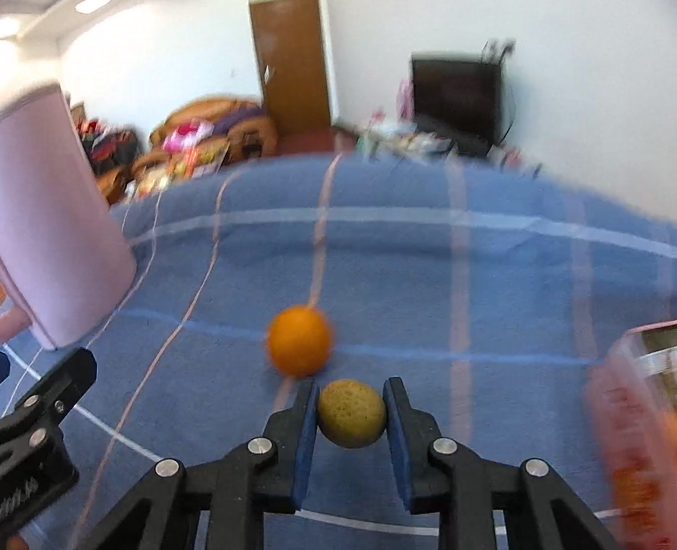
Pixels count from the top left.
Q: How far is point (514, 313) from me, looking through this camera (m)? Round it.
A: around 0.17 m
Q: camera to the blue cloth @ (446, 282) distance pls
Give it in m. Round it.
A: around 0.19 m
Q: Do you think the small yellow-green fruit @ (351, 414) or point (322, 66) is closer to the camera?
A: the small yellow-green fruit @ (351, 414)
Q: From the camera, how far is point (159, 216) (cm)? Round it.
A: around 27 cm
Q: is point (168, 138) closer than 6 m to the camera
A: yes
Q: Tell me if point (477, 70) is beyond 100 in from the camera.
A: no
